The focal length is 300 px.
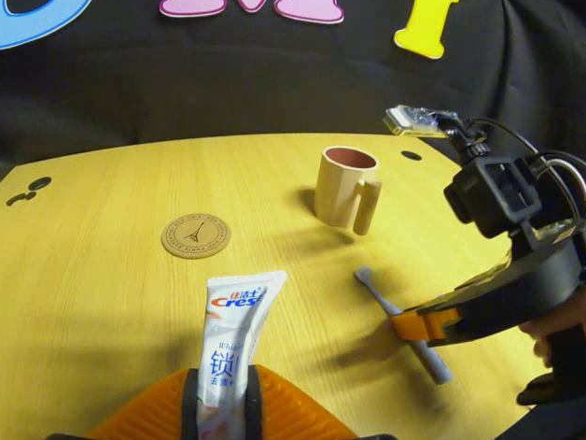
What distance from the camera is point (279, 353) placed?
0.24 meters

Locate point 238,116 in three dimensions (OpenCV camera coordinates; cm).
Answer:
(-11.0, -26.1, 61.7)

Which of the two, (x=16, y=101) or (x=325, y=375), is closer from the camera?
(x=325, y=375)

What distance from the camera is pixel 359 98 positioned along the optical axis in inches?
25.63

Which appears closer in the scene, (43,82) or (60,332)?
(60,332)

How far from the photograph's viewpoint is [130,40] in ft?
1.28

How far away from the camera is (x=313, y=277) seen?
325 millimetres

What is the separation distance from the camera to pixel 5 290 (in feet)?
0.75

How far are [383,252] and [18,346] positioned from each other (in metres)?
0.44

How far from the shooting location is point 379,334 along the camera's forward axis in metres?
0.27

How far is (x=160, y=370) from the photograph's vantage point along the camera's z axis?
21.1 centimetres

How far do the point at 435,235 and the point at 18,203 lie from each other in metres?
0.70

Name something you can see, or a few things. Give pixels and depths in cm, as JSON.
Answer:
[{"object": "wooden desktop", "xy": [76, 290], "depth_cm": 26.1}, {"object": "round cork coaster", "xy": [197, 236], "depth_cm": 36.8}, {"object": "toothbrush", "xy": [384, 300], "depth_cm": 29.7}, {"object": "black cloth wall", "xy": [151, 85], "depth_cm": 48.6}, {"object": "cup", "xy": [345, 188], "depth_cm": 37.3}, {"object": "white toothpaste tube", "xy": [232, 338], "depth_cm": 13.0}]

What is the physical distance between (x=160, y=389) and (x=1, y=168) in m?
0.74

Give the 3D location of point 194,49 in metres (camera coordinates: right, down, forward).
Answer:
(-0.162, -0.372, 0.457)

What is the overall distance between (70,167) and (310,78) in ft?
1.83

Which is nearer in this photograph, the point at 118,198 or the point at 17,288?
the point at 17,288

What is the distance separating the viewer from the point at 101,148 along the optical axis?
21.80 inches
